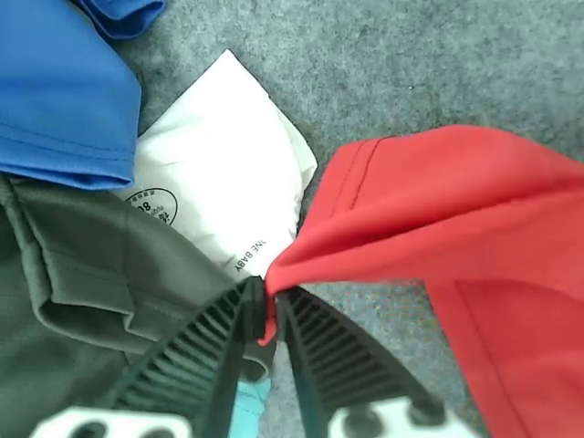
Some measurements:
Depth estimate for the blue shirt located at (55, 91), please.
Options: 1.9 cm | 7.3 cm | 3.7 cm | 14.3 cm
14.3 cm
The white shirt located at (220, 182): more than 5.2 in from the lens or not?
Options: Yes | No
Yes
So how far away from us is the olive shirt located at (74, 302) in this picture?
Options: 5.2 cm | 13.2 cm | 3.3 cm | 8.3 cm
13.2 cm
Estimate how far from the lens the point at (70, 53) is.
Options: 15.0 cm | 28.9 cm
15.0 cm
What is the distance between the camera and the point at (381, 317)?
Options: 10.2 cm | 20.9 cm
20.9 cm
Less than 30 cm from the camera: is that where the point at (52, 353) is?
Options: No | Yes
Yes
